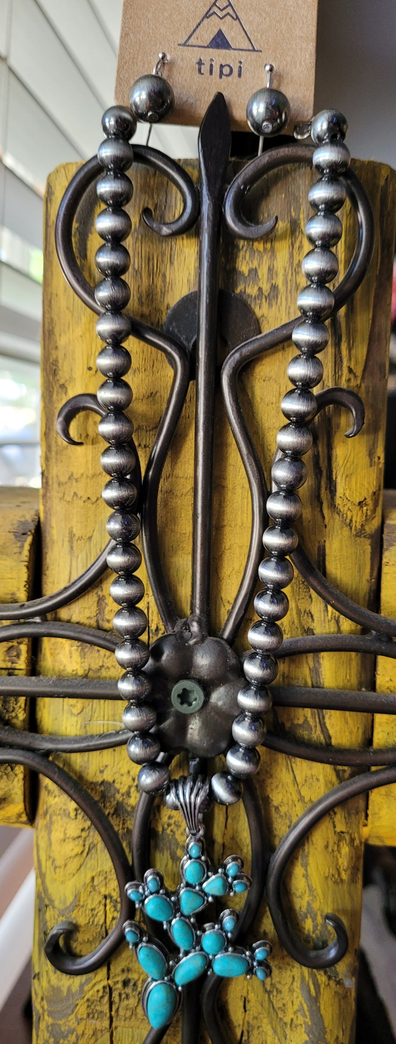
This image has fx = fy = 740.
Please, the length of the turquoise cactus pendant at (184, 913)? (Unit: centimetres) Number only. 7.4
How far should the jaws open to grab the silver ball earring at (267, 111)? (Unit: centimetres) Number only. 1.2
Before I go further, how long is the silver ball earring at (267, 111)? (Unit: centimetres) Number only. 2.5
